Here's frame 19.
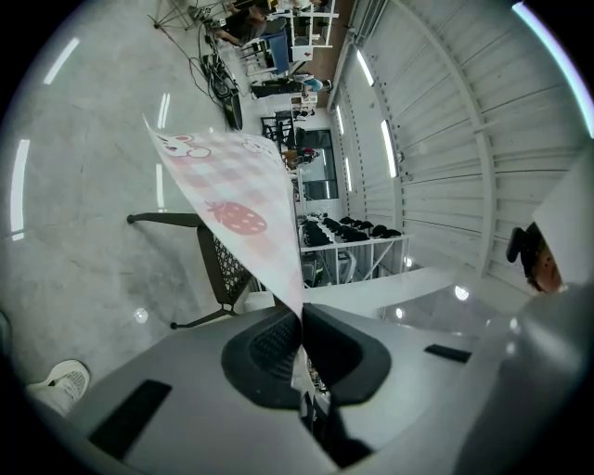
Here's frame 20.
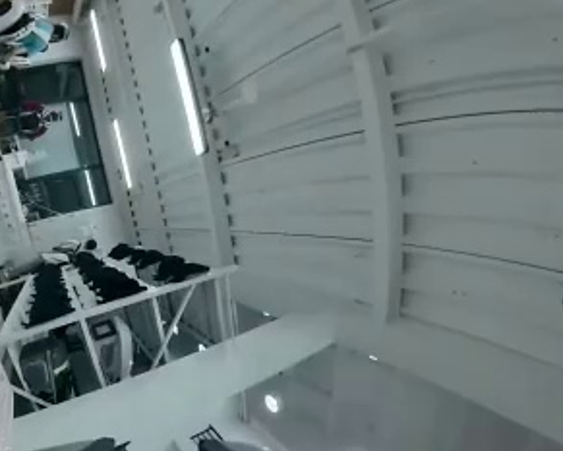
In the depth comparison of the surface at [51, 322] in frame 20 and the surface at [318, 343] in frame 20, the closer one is the surface at [51, 322] in frame 20.
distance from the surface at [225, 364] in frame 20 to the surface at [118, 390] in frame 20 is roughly 0.62 m
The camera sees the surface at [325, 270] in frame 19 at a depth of 1.49 m.
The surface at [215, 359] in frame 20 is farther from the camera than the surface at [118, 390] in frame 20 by 0.37 m.
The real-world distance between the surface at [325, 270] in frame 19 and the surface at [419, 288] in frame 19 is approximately 1.10 m.
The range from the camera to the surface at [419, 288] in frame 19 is 1.23 m.
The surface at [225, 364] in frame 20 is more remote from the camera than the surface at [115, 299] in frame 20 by 0.26 m.
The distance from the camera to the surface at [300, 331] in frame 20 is 1.90 m.
